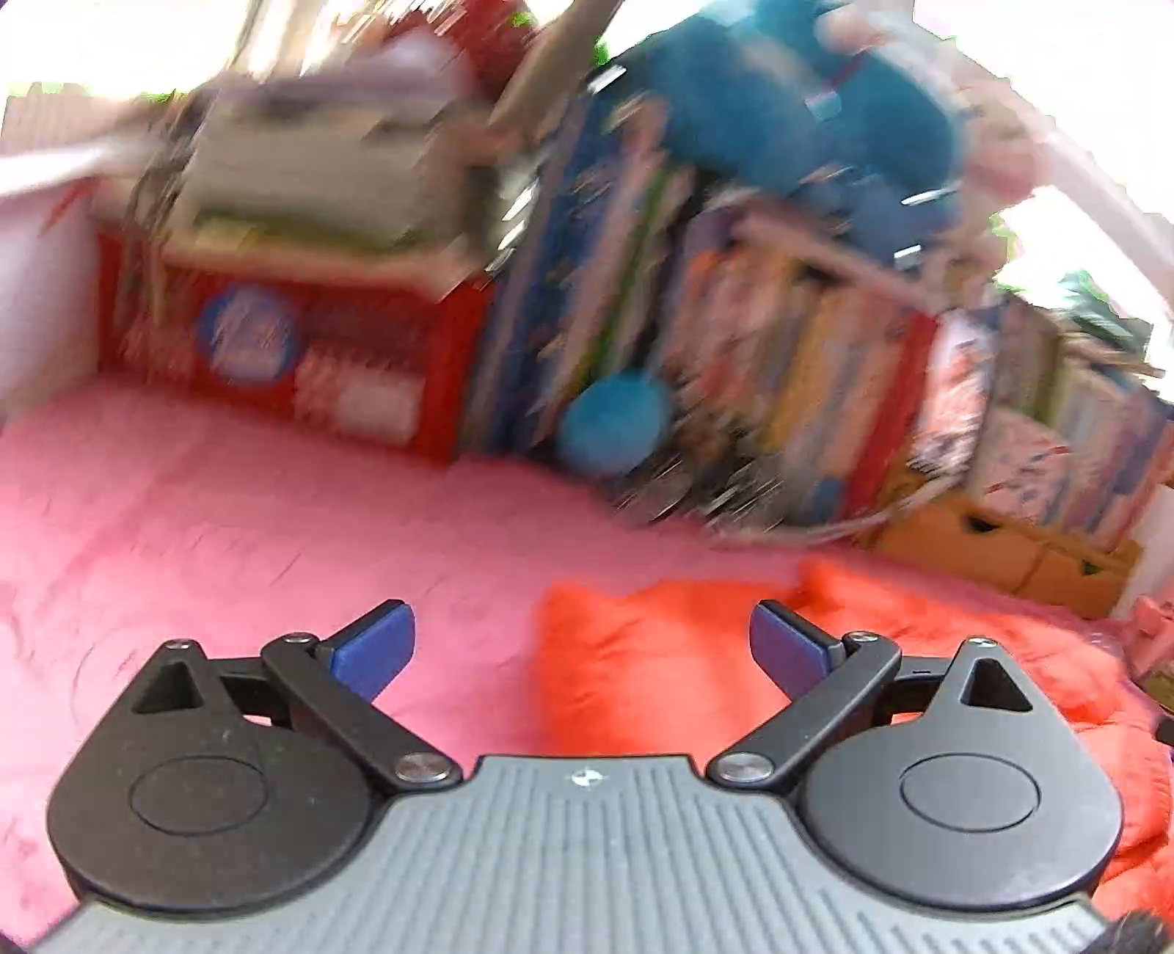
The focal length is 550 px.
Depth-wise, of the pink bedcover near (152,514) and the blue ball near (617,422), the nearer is the pink bedcover.
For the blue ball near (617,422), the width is 0.087 m.
